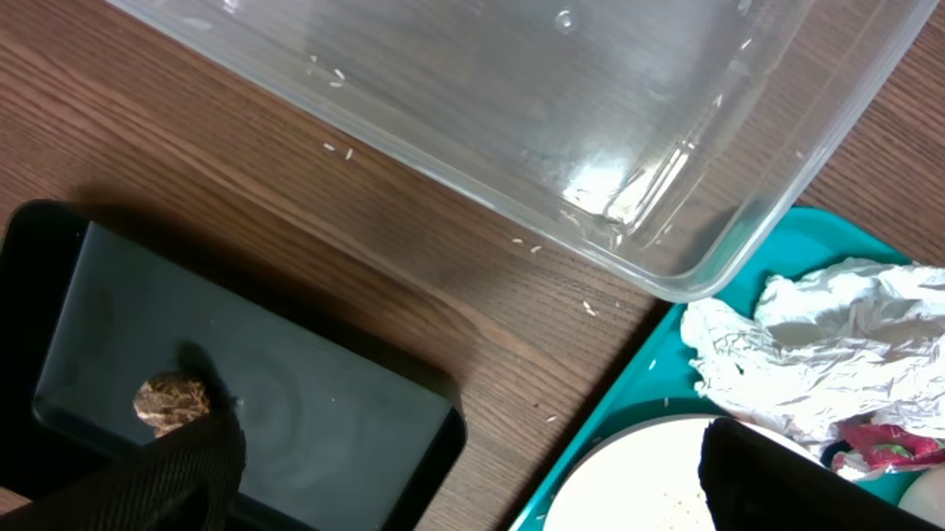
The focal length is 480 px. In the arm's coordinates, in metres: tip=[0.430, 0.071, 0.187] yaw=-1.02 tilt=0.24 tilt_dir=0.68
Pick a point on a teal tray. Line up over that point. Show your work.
Teal tray: pixel (815, 238)
Spot straight below the gripper: (483, 254)
Error right in the picture ≈ 0.186 m
Error up in the picture ≈ 0.016 m
Picture right, in the arm's axes = (cos(yaw), sin(yaw)) = (cos(-1.02), sin(-1.02)) = (0.523, -0.852)
Picture up, in the arm's axes = (-sin(yaw), cos(yaw)) = (0.852, 0.523)
Move = error right × picture right + error up × picture up = 0.186 × (0.523, -0.852) + 0.016 × (0.852, 0.523) = (0.111, -0.150) m
Target = tip + move = (0.430, 0.071) + (0.111, -0.150) = (0.541, -0.079) m
Length of the move = √(0.111² + (-0.150)²) = 0.187 m
Lined up before the move (within 0.02 m)? 0.187 ≥ 0.02, so no
